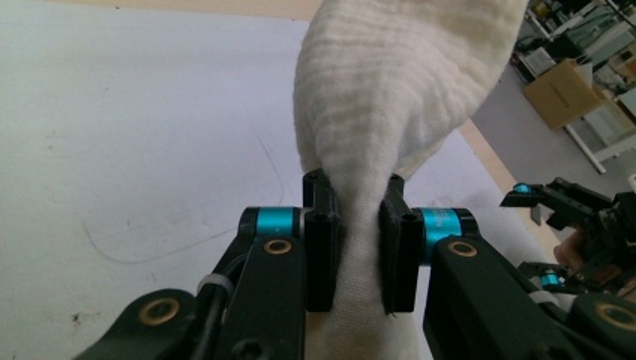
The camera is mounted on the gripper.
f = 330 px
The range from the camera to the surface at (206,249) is 22.7 centimetres.
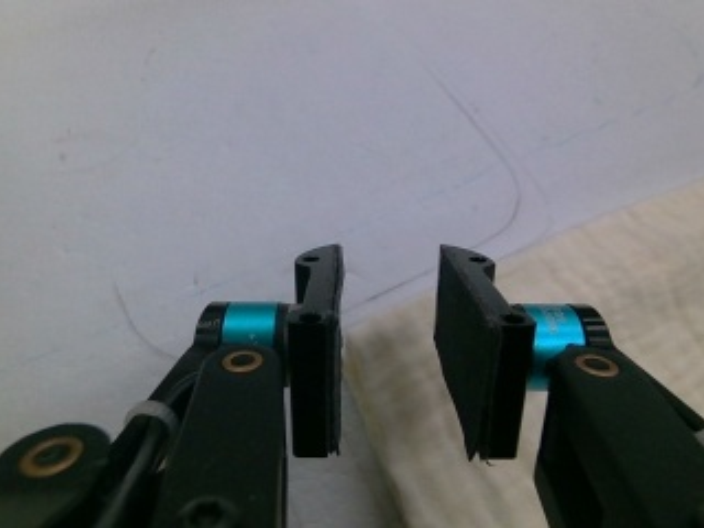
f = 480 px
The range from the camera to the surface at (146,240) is 15.2 centimetres.
